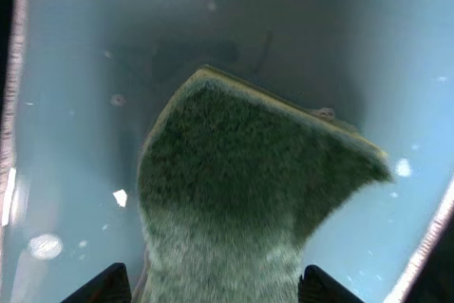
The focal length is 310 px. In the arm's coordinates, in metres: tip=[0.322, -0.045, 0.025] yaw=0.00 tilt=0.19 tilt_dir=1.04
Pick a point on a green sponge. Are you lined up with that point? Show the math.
Green sponge: pixel (242, 190)
Going straight down, the gripper lands at: (210, 267)
Error right in the picture: about 0.010 m
Error up in the picture: about 0.027 m
Picture right, in the arm's axes = (cos(yaw), sin(yaw)) = (cos(0.00), sin(0.00)) = (1.000, 0.000)
Picture up, in the arm's axes = (-sin(yaw), cos(yaw)) = (0.000, 1.000)
Move = error right * picture right + error up * picture up = 0.010 * (1.000, 0.000) + 0.027 * (0.000, 1.000) = (0.010, 0.027) m
New position = tip + move = (0.322, -0.045) + (0.010, 0.027) = (0.332, -0.018) m
Distance to move = sqrt(0.010^2 + 0.027^2) = 0.029 m
Lined up (within 0.02 m)? 0.029 >= 0.02, so no
